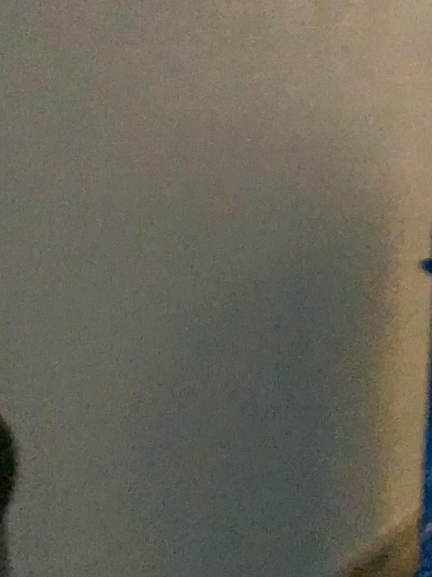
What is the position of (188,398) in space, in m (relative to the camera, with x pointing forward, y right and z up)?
(1.76, -0.05, -0.20)

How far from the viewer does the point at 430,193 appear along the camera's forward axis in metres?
2.35

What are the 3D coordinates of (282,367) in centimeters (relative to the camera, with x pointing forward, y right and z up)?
(197, 14, -16)

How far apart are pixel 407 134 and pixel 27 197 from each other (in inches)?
43.3

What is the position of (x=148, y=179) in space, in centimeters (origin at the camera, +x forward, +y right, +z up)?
(157, -11, 18)

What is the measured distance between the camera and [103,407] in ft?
5.20

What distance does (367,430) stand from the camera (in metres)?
2.30

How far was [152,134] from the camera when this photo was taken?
156 cm

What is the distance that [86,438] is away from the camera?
5.13 ft

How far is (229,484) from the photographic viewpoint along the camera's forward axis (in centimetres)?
190

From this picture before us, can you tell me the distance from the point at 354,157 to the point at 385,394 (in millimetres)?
626

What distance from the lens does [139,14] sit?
1496 millimetres

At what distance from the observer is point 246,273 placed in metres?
1.82

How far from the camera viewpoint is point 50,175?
141 centimetres
